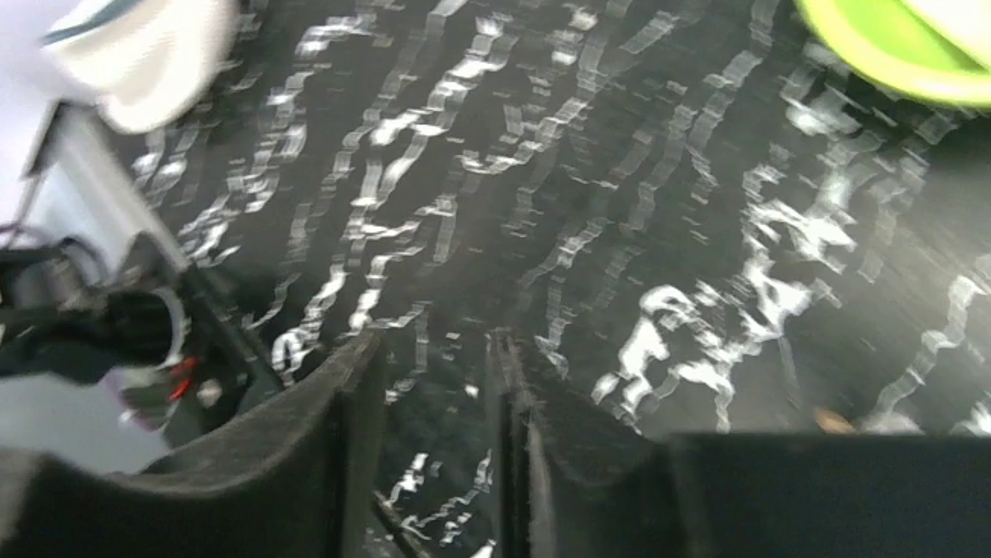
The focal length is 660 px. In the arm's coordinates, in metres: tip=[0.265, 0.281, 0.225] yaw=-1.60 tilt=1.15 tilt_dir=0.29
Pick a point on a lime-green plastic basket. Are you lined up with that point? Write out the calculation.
Lime-green plastic basket: at (862, 22)
Going straight down, the gripper lands at: (693, 359)
Offset right in the picture ≈ 0.088 m
Offset up in the picture ≈ 0.118 m
Picture right, in the arm's axes = (cos(yaw), sin(yaw)) = (cos(-1.60), sin(-1.60)) = (-0.029, -1.000)
Picture up, in the arm's axes = (-sin(yaw), cos(yaw)) = (1.000, -0.029)
Move = offset right × picture right + offset up × picture up = 0.088 × (-0.029, -1.000) + 0.118 × (1.000, -0.029) = (0.115, -0.091) m
New position = tip + move = (0.265, 0.281) + (0.115, -0.091) = (0.380, 0.190) m
Distance to move = √(0.115² + (-0.091)²) = 0.147 m
Lined up (within 0.02 m)? 0.147 ≥ 0.02, so no
